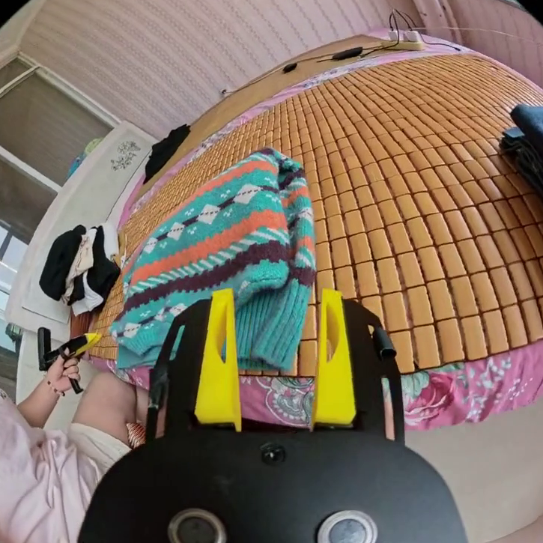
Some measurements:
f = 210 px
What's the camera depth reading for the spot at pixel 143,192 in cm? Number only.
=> 125.6
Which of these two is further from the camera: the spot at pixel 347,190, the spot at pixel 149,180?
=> spot at pixel 149,180
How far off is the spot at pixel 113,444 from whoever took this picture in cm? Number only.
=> 28.2
